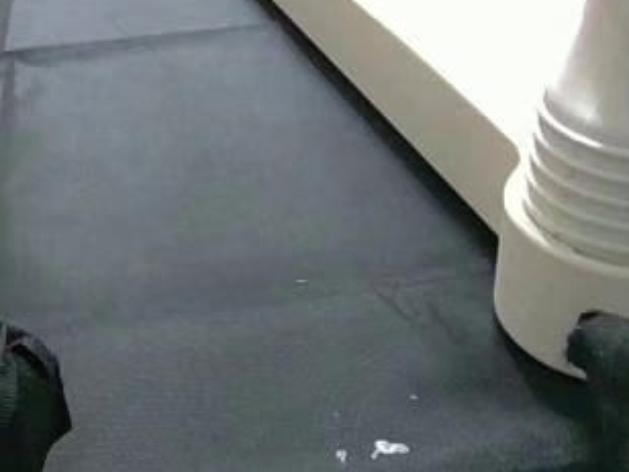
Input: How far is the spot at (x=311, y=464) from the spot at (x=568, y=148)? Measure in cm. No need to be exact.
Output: 8
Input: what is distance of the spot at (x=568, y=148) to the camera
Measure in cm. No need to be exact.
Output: 16
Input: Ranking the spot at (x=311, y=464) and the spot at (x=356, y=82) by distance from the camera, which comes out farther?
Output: spot at (x=356, y=82)
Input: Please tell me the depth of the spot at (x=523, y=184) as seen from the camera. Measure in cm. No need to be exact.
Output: 19
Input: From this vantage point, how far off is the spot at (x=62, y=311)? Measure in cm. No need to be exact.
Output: 22
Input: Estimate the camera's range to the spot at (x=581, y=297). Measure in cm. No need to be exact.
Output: 18
